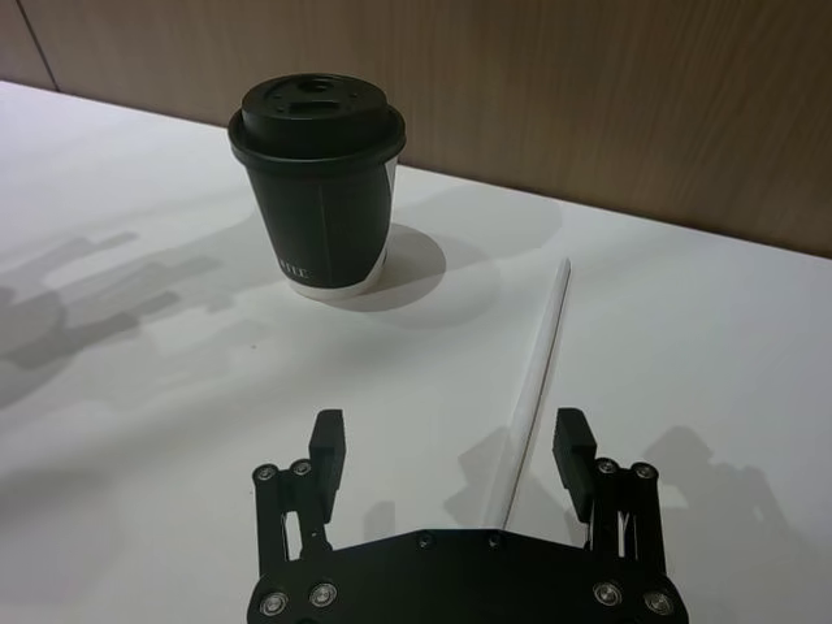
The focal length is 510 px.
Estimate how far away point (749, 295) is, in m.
0.313
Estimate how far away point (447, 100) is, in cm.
38.4
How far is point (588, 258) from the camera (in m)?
0.338
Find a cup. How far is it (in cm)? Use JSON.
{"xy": [316, 137], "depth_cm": 22.9}
